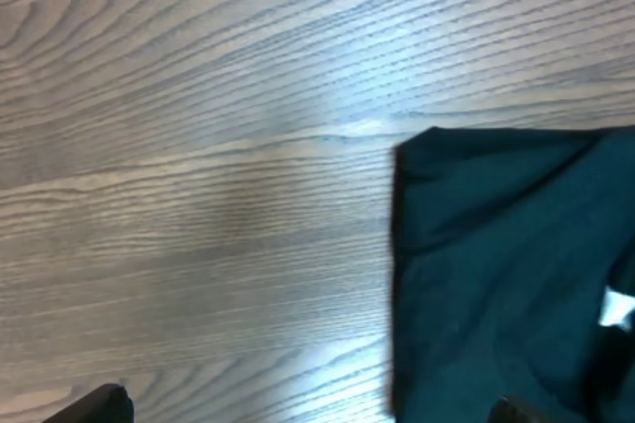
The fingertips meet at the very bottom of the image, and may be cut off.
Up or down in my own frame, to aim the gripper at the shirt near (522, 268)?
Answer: Move down.
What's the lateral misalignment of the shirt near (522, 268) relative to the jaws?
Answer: Something like 159 millimeters right.
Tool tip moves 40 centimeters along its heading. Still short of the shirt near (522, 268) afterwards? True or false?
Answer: false
